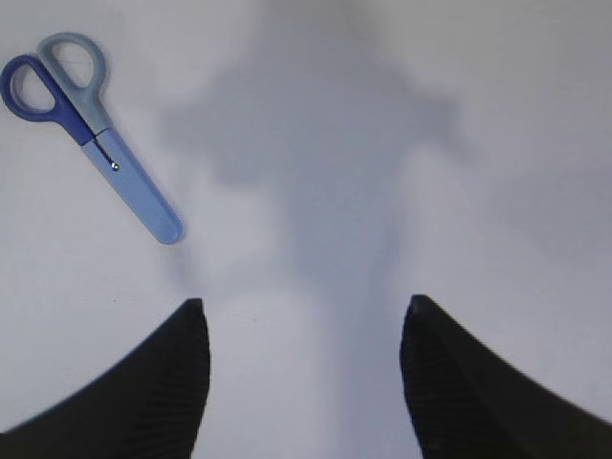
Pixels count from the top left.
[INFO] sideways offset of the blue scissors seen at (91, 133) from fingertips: left: 0.11 meters
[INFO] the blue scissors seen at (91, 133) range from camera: 0.25 meters
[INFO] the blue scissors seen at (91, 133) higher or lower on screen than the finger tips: higher
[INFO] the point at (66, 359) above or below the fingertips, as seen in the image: below
